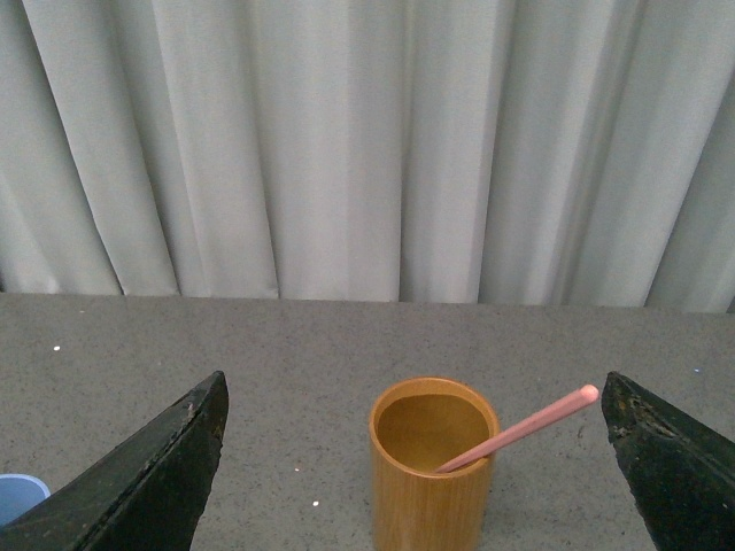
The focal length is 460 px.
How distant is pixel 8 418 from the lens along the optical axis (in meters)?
0.460

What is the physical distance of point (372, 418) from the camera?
0.284 meters

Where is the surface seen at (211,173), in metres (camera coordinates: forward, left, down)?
(0.536, 0.183, -0.126)

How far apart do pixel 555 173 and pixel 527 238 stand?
0.097 m

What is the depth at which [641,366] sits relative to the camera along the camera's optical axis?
1.710 feet

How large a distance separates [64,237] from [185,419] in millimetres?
641

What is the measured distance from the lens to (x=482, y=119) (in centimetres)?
50.1

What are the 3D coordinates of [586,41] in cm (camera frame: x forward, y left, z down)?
(48.5, -23.4, -25.7)

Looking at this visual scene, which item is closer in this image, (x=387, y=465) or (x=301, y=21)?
(x=387, y=465)

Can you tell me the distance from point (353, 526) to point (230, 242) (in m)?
0.375

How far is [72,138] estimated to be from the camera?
51.1 centimetres

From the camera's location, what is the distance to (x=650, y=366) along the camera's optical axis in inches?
20.53

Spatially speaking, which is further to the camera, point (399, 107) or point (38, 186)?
point (38, 186)

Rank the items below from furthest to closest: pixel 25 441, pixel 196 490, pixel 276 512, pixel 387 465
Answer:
pixel 25 441
pixel 276 512
pixel 387 465
pixel 196 490

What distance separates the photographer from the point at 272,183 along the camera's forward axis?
582 millimetres

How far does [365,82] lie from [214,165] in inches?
7.81

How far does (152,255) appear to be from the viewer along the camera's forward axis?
60.8 cm
